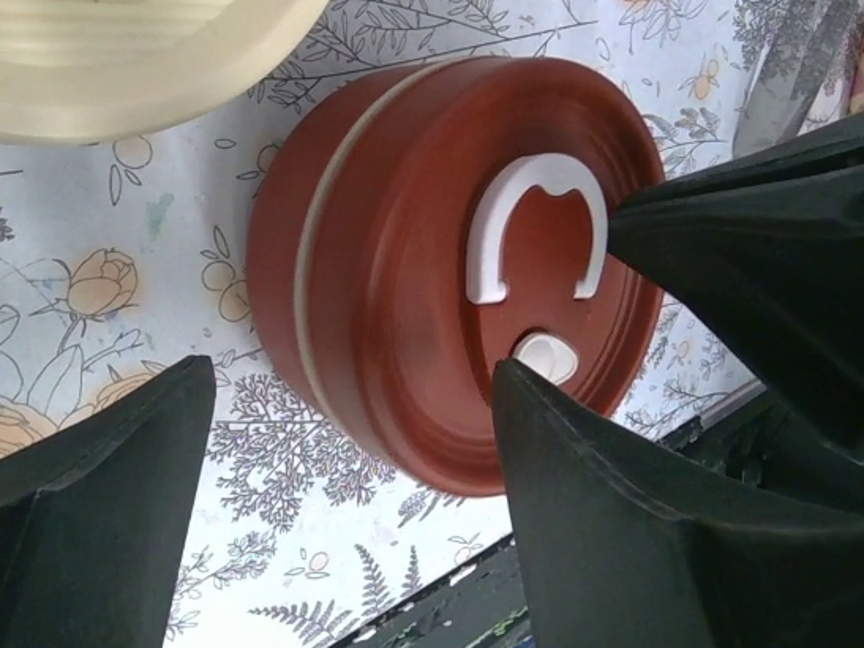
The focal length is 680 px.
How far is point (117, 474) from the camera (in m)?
0.092
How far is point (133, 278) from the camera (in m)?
0.180
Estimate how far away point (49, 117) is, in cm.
10.2
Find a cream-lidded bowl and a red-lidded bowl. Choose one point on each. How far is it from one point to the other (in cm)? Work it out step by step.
Cream-lidded bowl: pixel (13, 19), depth ≈ 10.0 cm
Red-lidded bowl: pixel (432, 162), depth ≈ 14.7 cm
Offset across the image ≈ 6.8 cm
Depth offset = 14.7 − 10.0 = 4.7 cm
Total distance = √(offset across the image² + depth offset²) = √(6.8² + 4.7²) = 8.3 cm
